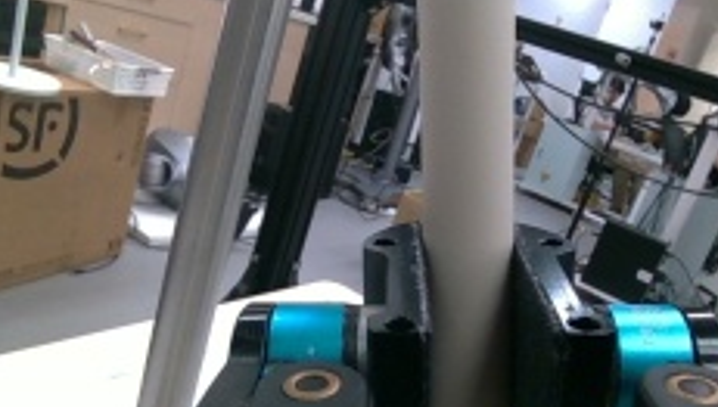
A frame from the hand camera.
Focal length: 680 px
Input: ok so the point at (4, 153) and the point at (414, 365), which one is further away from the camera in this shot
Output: The point at (4, 153).
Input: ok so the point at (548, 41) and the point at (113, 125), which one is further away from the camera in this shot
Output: The point at (113, 125).
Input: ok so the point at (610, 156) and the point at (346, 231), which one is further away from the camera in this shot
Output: The point at (610, 156).
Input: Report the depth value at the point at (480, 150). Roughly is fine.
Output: 0.1 m.
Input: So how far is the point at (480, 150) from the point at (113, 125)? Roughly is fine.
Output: 1.9 m.
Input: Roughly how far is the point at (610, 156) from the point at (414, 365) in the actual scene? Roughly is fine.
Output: 4.7 m.
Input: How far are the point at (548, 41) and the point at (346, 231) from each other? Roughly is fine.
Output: 2.1 m.
